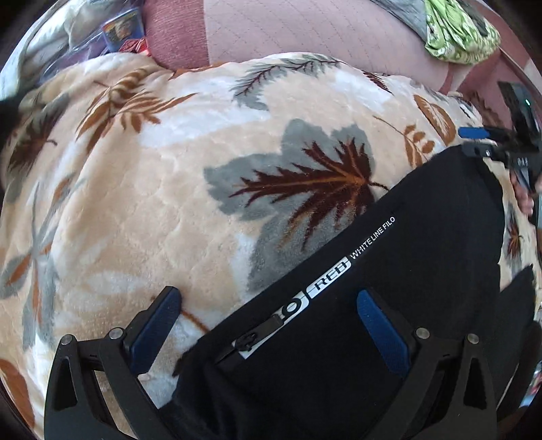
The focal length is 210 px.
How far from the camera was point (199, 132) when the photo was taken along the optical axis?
0.152 metres

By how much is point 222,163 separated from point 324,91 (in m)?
0.154

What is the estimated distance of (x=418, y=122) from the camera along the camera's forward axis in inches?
8.16

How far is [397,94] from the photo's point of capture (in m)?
0.241

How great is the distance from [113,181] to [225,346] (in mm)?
131

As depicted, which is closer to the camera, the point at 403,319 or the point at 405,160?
the point at 403,319

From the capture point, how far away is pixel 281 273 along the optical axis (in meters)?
0.114

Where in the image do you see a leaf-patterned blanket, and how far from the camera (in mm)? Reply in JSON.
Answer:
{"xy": [170, 190], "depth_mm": 127}

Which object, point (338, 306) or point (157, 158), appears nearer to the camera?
point (338, 306)

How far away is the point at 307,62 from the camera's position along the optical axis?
0.746 feet

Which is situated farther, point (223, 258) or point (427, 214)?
point (427, 214)

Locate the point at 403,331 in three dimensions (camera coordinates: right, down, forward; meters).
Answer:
(0.054, 0.042, 0.063)

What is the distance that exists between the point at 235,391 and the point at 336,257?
9.0 centimetres

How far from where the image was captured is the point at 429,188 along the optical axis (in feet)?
0.486

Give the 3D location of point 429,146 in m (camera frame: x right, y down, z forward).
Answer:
(0.198, -0.100, 0.188)

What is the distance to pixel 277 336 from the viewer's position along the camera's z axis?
9.3 centimetres

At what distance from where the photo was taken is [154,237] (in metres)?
0.112

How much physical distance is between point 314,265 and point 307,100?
0.553ft
